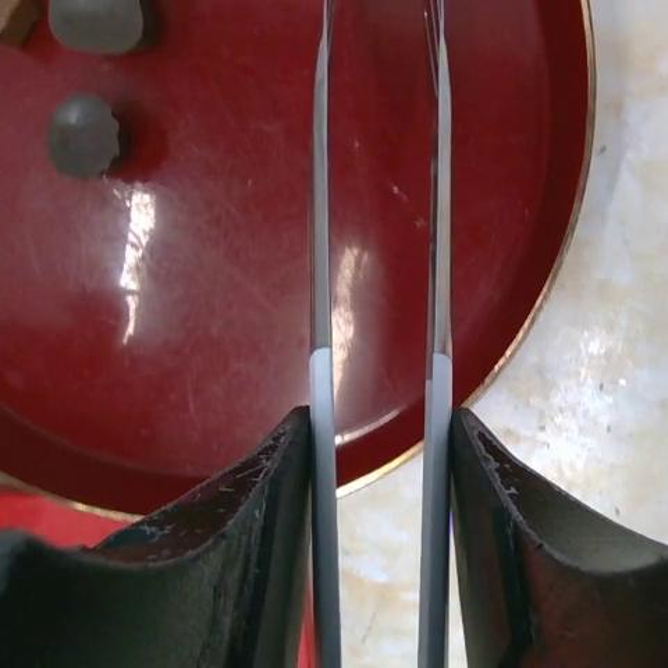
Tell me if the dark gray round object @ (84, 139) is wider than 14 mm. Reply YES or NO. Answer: YES
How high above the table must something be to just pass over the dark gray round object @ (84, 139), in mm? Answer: 24 mm
